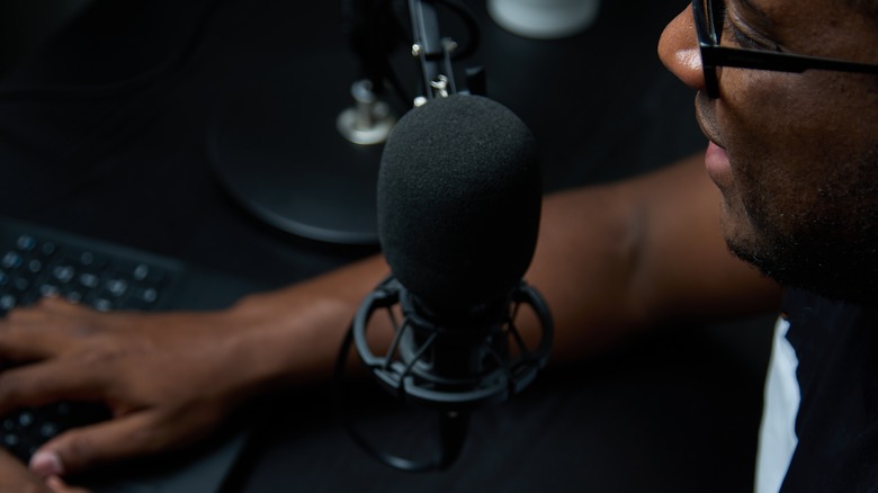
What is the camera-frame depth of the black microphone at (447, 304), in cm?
47.1
